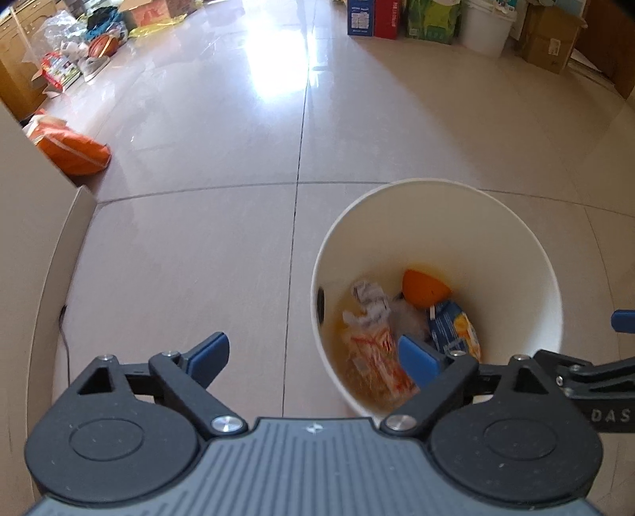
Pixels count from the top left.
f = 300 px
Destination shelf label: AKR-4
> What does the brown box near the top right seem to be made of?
It seems to be made of cardboard.
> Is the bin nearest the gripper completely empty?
No, there are wrappers and other trash inside it.
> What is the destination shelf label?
The destination shelf label is AKR-4.
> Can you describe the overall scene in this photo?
A gripper with black arms and blue fingertips is held over a round, light-colored bin with some trash inside. The bin stands on a shiny tiled floor, with bags, boxes and other household items along the far edges of the room.
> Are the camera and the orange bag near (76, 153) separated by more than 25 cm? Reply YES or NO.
YES.
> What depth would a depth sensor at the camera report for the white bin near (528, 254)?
25.6 cm.
